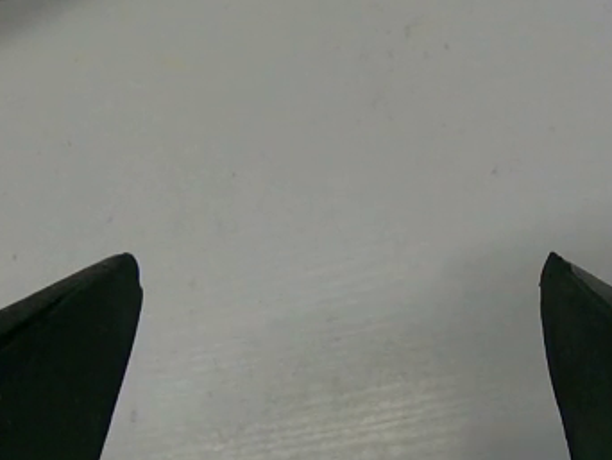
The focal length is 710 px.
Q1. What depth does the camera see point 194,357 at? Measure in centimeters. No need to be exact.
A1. The depth is 32 cm.

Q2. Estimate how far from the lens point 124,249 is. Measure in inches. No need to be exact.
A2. Estimated at 14 in.

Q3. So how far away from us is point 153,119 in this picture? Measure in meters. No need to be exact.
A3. Maybe 0.39 m.

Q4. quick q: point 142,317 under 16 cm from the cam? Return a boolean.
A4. False

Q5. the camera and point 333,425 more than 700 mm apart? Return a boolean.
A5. False

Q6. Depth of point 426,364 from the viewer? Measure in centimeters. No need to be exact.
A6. It's about 28 cm away.

